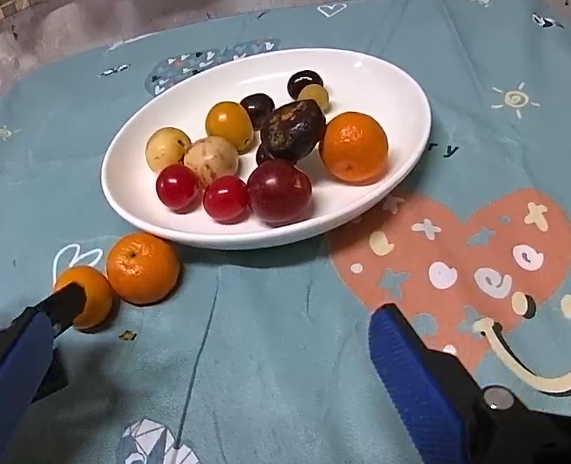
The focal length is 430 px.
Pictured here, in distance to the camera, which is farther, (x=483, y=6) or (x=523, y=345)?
(x=483, y=6)

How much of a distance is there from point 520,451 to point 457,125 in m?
0.289

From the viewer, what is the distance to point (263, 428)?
0.188m

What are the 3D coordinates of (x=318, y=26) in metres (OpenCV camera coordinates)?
(0.050, -0.263, 0.513)

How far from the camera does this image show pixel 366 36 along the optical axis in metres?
0.466

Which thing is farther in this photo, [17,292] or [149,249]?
[17,292]

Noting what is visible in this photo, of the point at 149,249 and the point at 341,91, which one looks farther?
the point at 341,91

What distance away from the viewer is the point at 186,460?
180 mm

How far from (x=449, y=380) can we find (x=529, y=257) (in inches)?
6.57

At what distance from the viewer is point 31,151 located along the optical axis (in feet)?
1.420

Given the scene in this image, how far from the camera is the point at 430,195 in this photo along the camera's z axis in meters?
0.272

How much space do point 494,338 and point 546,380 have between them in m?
0.036

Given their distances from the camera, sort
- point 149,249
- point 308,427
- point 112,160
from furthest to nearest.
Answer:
1. point 112,160
2. point 149,249
3. point 308,427

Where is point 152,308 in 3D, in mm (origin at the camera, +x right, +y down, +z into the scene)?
(-79, 48, 250)

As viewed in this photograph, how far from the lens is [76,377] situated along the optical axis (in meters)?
0.221

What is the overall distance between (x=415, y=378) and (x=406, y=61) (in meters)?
0.382

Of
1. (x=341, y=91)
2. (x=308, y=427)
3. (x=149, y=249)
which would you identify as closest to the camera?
(x=308, y=427)

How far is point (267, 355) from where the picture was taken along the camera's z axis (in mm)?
216

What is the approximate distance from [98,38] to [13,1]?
0.960ft

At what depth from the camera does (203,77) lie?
40.3 cm

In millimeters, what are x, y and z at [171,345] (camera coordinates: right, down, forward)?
(-62, 64, 229)

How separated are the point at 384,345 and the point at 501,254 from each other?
0.147 meters

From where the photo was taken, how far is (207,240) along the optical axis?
0.777ft
